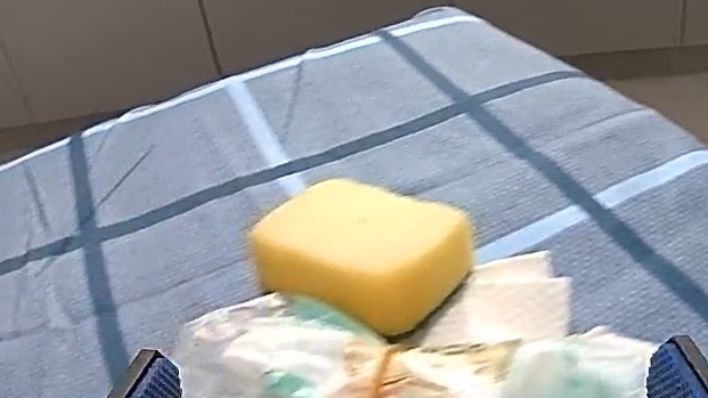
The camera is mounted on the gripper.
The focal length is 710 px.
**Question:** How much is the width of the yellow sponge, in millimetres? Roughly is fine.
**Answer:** 75 mm wide.

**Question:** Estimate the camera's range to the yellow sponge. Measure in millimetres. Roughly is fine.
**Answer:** Maybe 229 mm.

